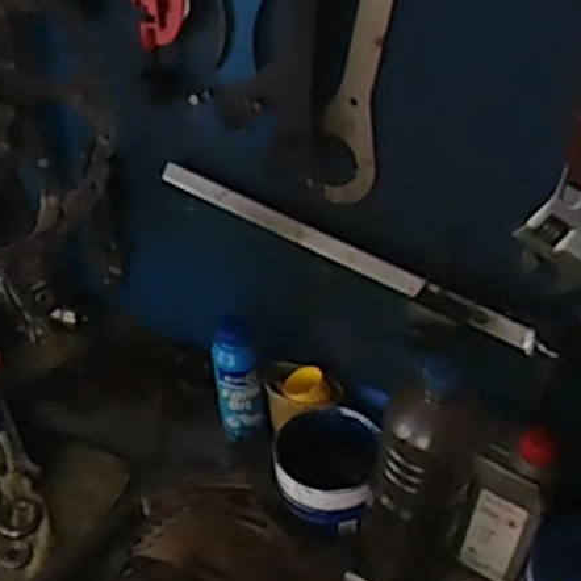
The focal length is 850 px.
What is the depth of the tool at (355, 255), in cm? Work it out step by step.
Opposite edges: (161, 170), (553, 352)
Physical span across the line of sight ≈ 37.1 cm
Span in the image = √((553 - 161)² + (352 - 170)²) = 432 px
Distance = focal length · physical span / span in the image = 850 · 37.1 / 432 = 73.0 cm
